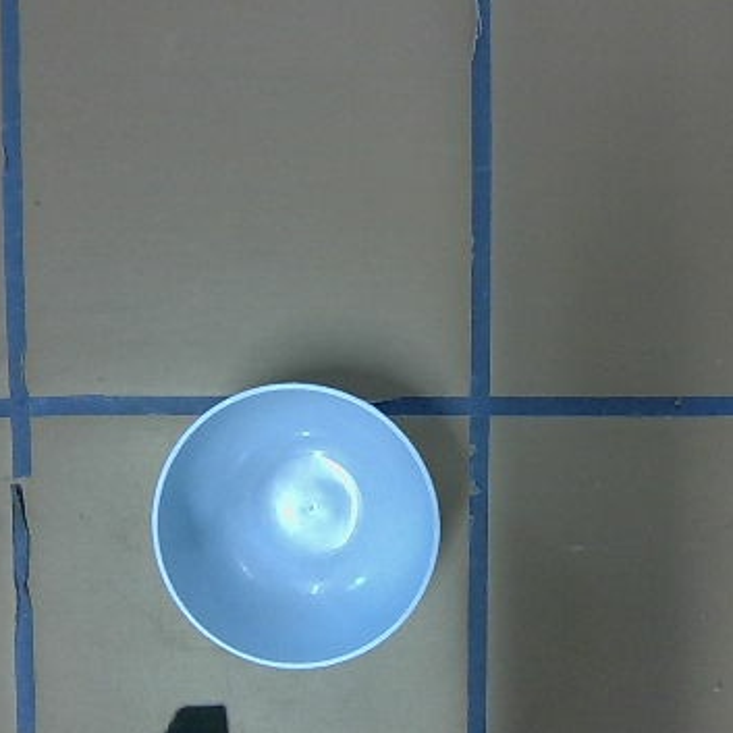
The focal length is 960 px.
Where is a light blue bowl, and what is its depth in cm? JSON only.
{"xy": [295, 522], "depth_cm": 50.9}
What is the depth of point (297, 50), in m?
0.494
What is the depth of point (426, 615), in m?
0.515
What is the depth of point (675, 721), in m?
0.512
